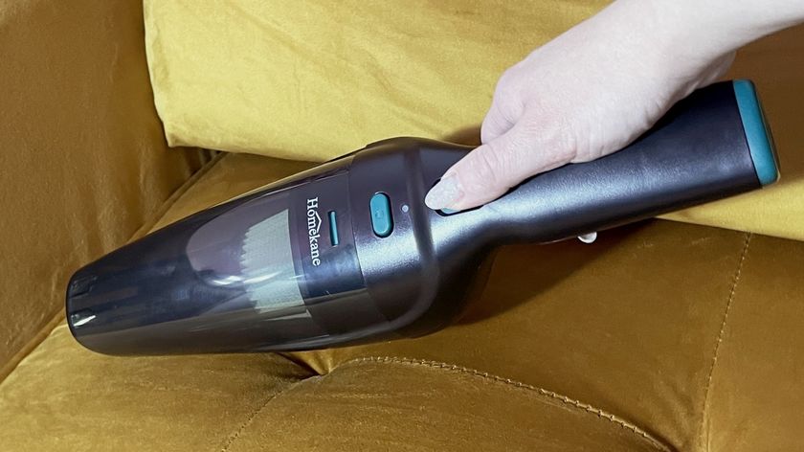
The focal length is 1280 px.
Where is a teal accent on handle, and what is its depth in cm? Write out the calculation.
Position in the image: (756, 132)
Edges: (742, 80), (771, 183)
Apparent span = sqrt((771 - 742)**2 + (183 - 80)**2) = 107 px
Actual span ~ 5.1 cm
Distance from the camera = focal length * actual span / apparent span = 1280 * 5.1 / 107 = 61.0 cm
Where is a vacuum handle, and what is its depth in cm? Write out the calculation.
Position in the image: (650, 169)
Edges: (492, 233), (765, 126)
Apparent span = sqrt((765 - 492)**2 + (233 - 126)**2) = 293 px
Actual span ~ 14.5 cm
Distance from the camera = focal length * actual span / apparent span = 1280 * 14.5 / 293 = 63.3 cm
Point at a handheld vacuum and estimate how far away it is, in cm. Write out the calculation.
Position in the image: (392, 238)
Edges: (72, 320), (770, 138)
Apparent span = sqrt((770 - 72)**2 + (320 - 138)**2) = 721 px
Actual span ~ 39.0 cm
Distance from the camera = focal length * actual span / apparent span = 1280 * 39.0 / 721 = 69.2 cm
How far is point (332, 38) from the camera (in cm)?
81.9
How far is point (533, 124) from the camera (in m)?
0.63
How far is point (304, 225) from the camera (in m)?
0.70
